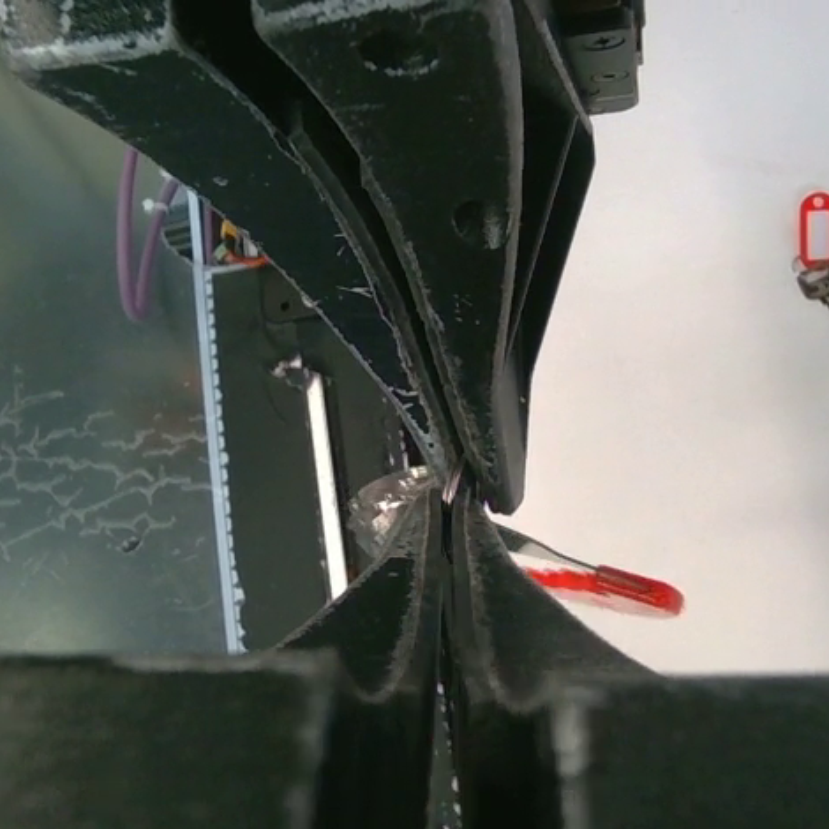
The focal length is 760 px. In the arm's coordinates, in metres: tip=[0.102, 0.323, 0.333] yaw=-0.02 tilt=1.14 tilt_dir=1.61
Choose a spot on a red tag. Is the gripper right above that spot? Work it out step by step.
Red tag: pixel (819, 207)
Spot straight below the gripper: (518, 580)
Error right in the image ≈ 0.194 m
Error up in the image ≈ 0.228 m
Image right, in the arm's axes = (cos(yaw), sin(yaw)) = (cos(-0.02), sin(-0.02)) = (1.000, -0.020)
Image up, in the arm's axes = (-sin(yaw), cos(yaw)) = (0.020, 1.000)
Move = error right × image right + error up × image up = 0.194 × (1.000, -0.020) + 0.228 × (0.020, 1.000) = (0.199, 0.224) m
Target = tip + move = (0.102, 0.323) + (0.199, 0.224) = (0.301, 0.547) m
Length of the move = √(0.199² + 0.224²) = 0.300 m
Lined up (within 0.02 m)? 0.300 ≥ 0.02, so no
